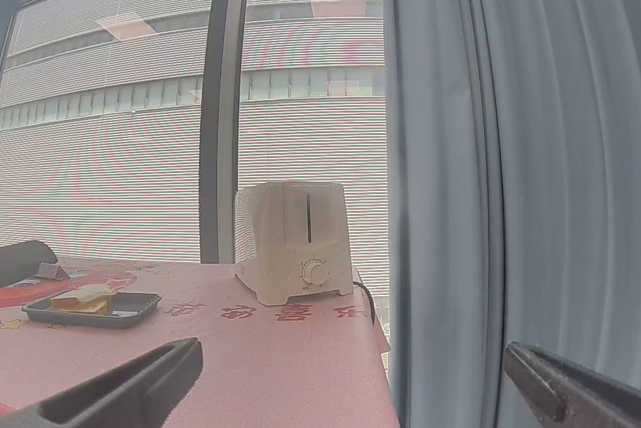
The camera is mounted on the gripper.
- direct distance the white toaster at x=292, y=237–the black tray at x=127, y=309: 23 centimeters
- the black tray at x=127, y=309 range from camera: 34 centimeters
